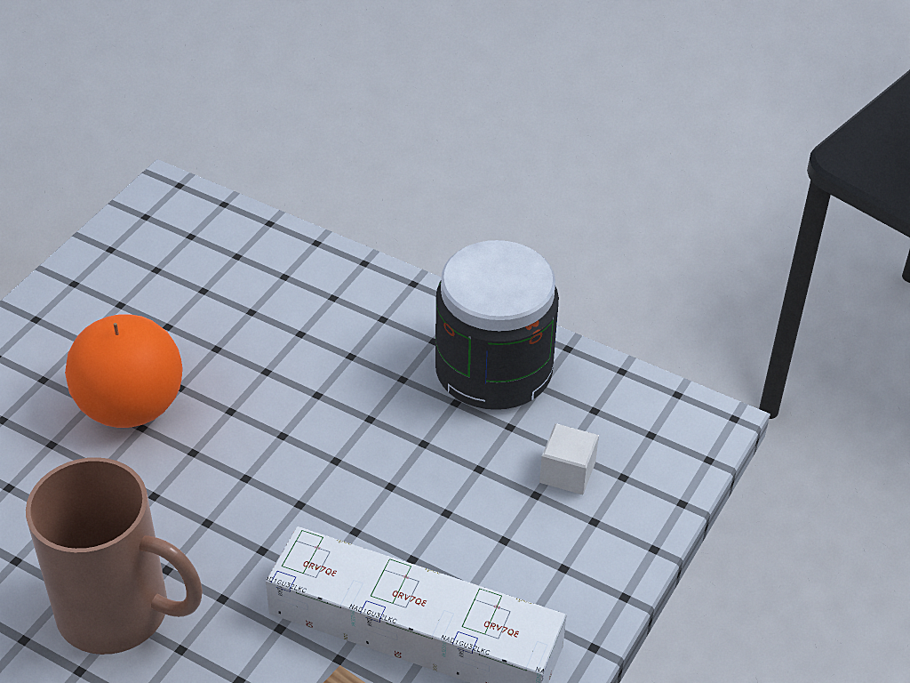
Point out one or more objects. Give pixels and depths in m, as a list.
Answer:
- box [413, 612]: 1.043 m
- jar [496, 325]: 1.148 m

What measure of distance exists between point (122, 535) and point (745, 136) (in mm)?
1944

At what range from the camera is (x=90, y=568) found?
0.996 meters

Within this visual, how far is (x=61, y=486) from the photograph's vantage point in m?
1.037

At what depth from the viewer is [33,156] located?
8.809ft

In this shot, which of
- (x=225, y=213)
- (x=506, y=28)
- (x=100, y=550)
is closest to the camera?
(x=100, y=550)

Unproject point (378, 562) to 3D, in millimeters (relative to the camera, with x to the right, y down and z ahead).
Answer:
(-50, 145, 1070)

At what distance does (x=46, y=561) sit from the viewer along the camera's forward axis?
3.293ft

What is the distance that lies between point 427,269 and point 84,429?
1351 mm

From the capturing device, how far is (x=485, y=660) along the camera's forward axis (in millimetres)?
1027

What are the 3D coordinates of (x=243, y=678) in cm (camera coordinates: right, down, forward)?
(-13.7, 21.7, 105.2)

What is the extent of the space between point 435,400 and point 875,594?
1086mm

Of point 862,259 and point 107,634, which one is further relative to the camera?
point 862,259

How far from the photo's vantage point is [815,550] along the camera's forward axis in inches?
84.84

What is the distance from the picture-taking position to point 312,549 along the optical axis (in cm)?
107.6

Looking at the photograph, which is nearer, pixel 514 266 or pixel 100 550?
pixel 100 550

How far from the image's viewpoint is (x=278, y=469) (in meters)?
1.173

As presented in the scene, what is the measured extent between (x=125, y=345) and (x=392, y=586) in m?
0.264
